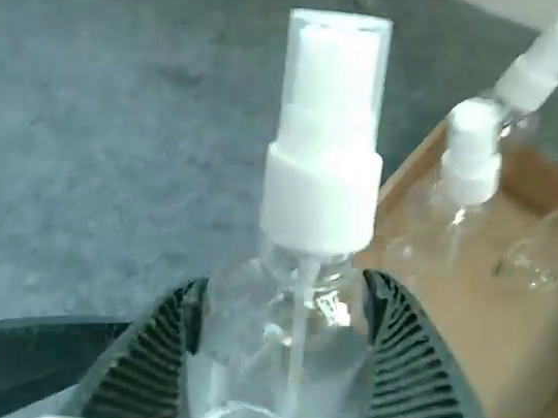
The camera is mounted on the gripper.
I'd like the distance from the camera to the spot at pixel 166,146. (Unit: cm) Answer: 34.1
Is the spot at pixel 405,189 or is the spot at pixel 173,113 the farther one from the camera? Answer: spot at pixel 173,113
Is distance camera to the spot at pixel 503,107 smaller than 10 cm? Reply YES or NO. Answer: NO
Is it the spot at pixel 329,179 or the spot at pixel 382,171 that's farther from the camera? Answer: spot at pixel 382,171
